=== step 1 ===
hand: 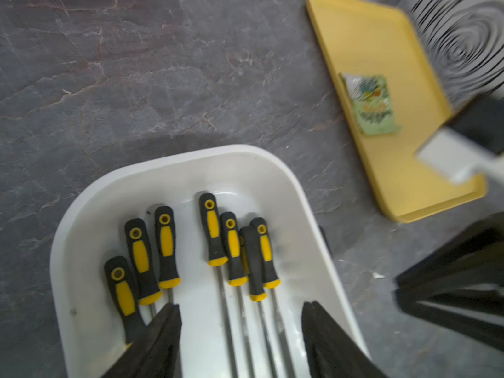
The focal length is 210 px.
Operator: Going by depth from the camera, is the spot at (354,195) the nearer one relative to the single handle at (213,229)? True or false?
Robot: False.
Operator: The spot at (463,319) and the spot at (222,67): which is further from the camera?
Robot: The spot at (222,67).
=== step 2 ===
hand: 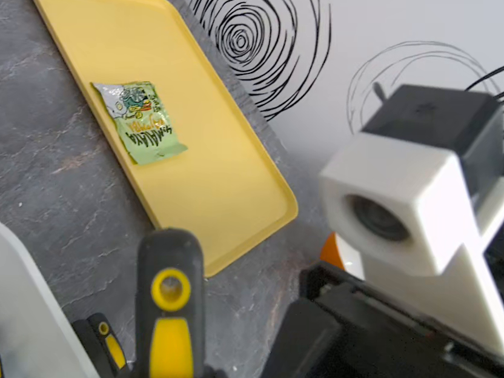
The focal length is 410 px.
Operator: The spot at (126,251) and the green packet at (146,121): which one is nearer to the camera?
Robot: The spot at (126,251).
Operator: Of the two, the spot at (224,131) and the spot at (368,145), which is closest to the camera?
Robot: The spot at (368,145).
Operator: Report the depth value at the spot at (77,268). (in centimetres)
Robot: 30.1 cm.
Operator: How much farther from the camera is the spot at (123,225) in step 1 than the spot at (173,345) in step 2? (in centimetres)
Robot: 8.6 cm.
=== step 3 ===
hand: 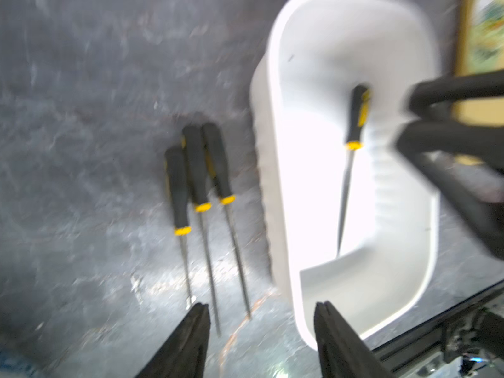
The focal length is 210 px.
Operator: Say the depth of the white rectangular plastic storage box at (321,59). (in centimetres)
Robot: 20.1 cm.
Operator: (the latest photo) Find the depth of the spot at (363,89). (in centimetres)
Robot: 21.2 cm.
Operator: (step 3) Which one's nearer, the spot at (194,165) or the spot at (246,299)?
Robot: The spot at (194,165).
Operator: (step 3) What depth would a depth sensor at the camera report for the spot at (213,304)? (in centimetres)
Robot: 19.1 cm.
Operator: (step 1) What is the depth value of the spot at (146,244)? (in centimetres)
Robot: 16.2 cm.
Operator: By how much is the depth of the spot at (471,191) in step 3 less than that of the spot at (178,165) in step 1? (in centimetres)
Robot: 4.5 cm.
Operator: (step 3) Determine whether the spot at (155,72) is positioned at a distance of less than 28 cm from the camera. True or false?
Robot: True.
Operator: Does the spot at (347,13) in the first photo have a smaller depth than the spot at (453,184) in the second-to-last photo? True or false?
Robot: False.
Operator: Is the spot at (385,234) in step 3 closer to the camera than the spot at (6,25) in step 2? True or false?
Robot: True.
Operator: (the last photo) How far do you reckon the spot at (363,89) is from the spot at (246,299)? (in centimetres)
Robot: 22.8 cm.
